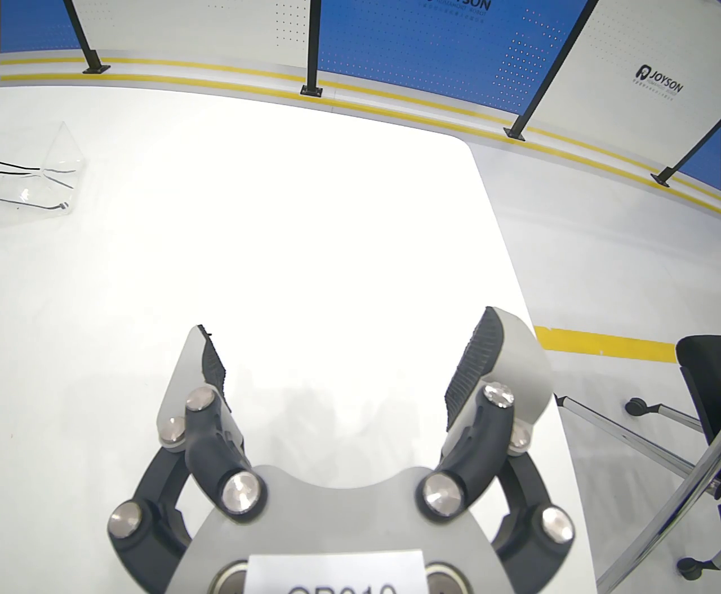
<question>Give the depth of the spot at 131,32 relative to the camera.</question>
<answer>1.141 m</answer>
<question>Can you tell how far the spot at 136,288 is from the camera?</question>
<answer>0.216 m</answer>
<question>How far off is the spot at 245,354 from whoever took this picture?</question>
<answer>0.198 m</answer>
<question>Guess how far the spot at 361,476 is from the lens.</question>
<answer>0.165 m</answer>
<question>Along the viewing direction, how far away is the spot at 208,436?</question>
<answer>0.069 m</answer>
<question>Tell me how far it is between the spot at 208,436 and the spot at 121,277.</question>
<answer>0.221 m</answer>
